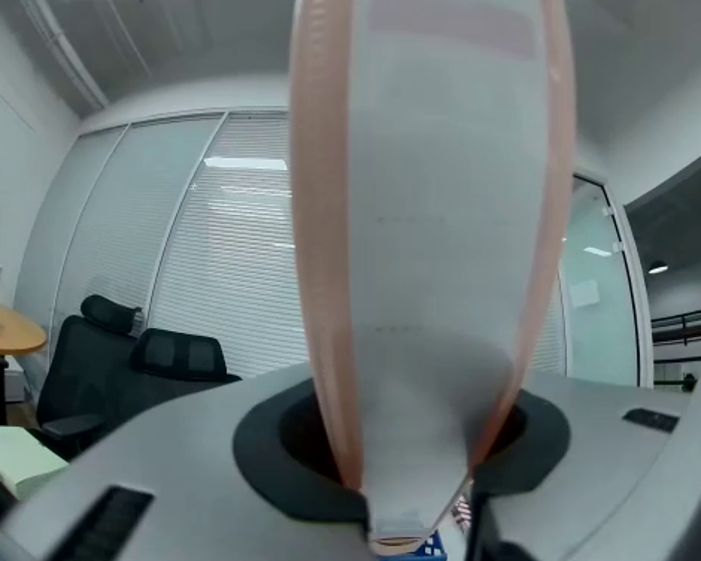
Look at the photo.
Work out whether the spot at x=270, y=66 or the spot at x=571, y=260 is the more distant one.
The spot at x=270, y=66 is farther.
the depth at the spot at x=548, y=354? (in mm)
About 880 mm from the camera.
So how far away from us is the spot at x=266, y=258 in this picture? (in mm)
Maybe 1021 mm.
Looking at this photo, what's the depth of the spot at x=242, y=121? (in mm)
It's roughly 1230 mm from the lens.
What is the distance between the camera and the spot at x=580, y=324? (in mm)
996 mm from the camera.
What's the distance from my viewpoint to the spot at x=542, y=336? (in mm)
I'd say 902 mm.
